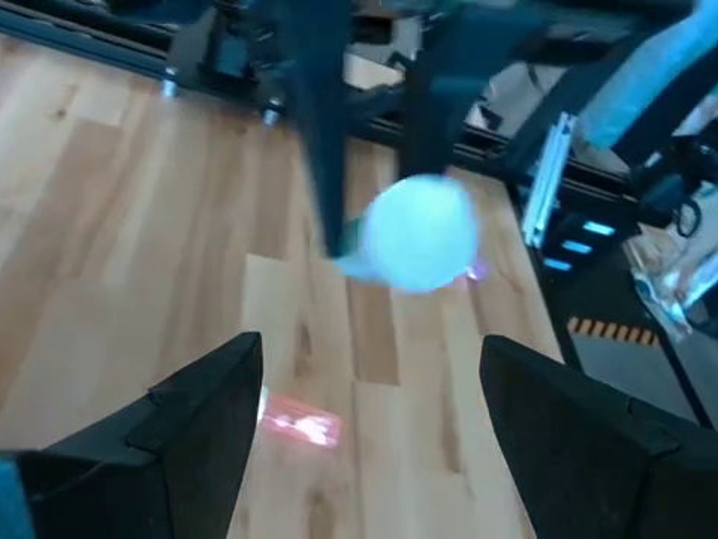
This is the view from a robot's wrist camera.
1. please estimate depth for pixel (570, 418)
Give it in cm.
I'd estimate 7.5 cm.
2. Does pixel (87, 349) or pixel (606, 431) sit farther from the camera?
Pixel (87, 349), I'd say.
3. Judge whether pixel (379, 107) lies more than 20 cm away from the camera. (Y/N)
Y
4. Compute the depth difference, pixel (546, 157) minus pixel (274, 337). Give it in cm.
20.3 cm, approximately.
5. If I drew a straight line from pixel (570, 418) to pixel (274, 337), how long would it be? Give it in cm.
Close to 31.4 cm.
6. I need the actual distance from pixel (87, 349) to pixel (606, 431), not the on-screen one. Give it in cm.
They're about 32.4 cm apart.
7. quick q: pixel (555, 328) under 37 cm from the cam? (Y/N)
N
